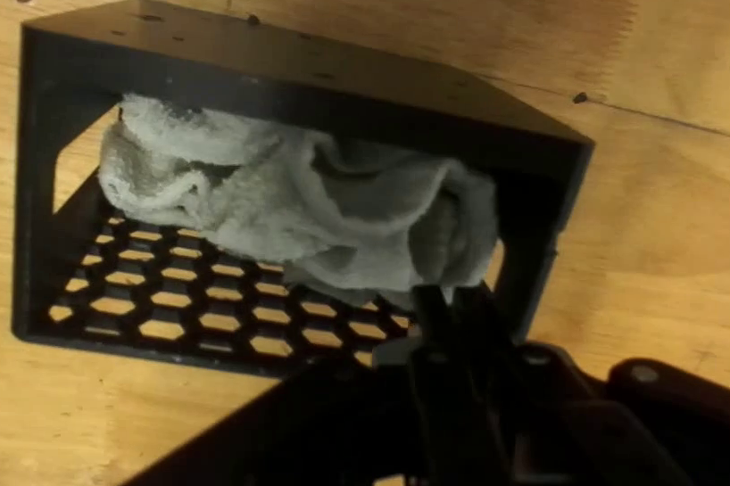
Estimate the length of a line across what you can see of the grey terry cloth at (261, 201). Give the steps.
True size ≈ 13.1 cm
Opposite edges: (100, 169), (491, 248)
Apparent size = √((491 − 100)² + (248 − 169)²) = 399 px
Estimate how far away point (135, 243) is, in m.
0.231
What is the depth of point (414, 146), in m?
0.158
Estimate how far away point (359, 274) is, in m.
0.192
